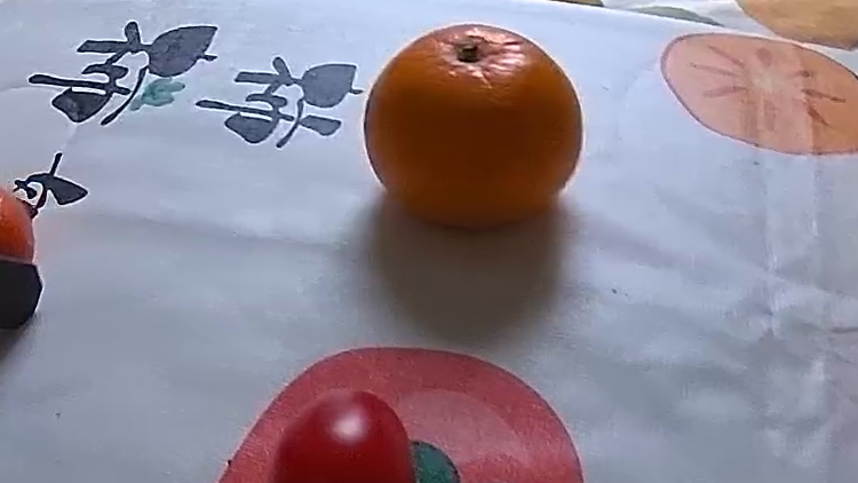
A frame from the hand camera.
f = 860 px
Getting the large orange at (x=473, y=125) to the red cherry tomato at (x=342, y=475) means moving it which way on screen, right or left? left
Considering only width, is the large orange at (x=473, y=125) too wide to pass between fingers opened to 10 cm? no
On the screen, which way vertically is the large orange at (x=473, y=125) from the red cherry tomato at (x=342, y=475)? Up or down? up
